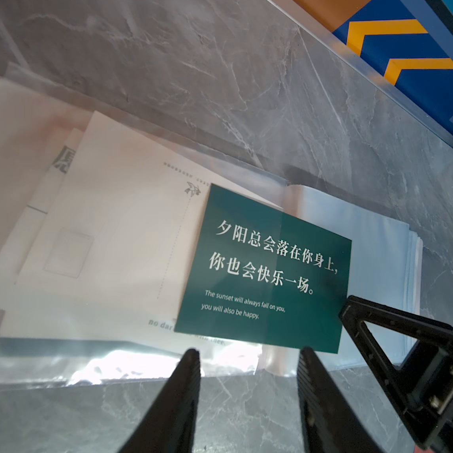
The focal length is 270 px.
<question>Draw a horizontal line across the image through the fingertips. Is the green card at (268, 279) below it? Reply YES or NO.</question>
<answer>NO.</answer>
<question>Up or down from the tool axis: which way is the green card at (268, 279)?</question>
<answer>down</answer>
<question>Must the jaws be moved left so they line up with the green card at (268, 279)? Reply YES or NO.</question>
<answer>NO.</answer>
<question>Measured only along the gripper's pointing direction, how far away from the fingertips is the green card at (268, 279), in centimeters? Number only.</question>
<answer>9.5</answer>
